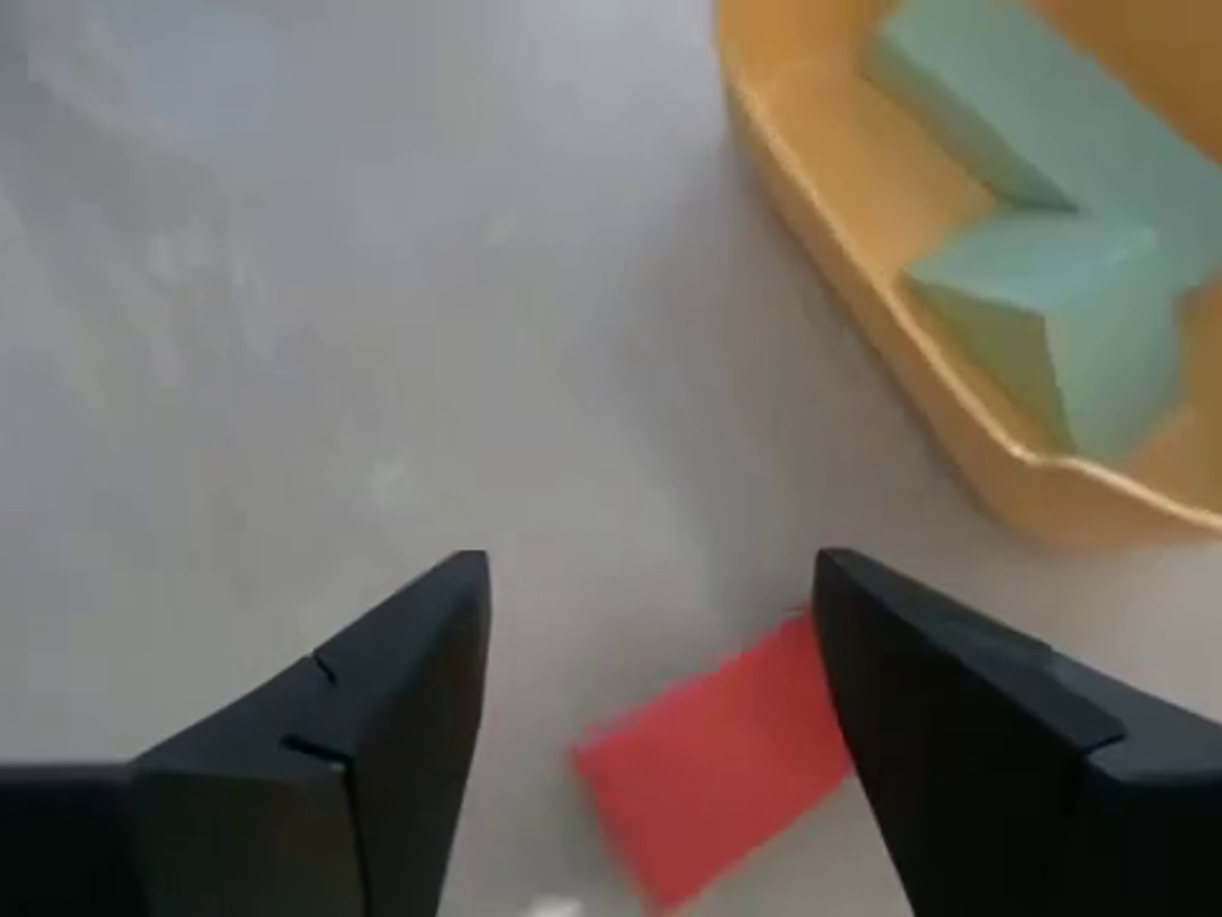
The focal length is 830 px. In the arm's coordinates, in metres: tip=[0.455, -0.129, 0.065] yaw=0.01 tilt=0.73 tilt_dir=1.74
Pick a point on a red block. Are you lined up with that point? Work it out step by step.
Red block: at (714, 750)
Spot straight below the gripper: (686, 652)
Error right in the picture: about 0.005 m
Error up in the picture: about -0.019 m
Picture right, in the arm's axes = (cos(yaw), sin(yaw)) = (cos(0.01), sin(0.01)) = (1.000, 0.010)
Picture up, in the arm's axes = (-sin(yaw), cos(yaw)) = (-0.010, 1.000)
Move = error right * picture right + error up * picture up = 0.005 * (1.000, 0.010) + (-0.019) * (-0.010, 1.000) = (0.005, -0.019) m
Target = tip + move = (0.455, -0.129) + (0.005, -0.019) = (0.460, -0.148) m
Distance to move = sqrt(0.005^2 + (-0.019)^2) = 0.01965 m
Lined up (within 0.02 m)? 0.01965 < 0.02, so yes
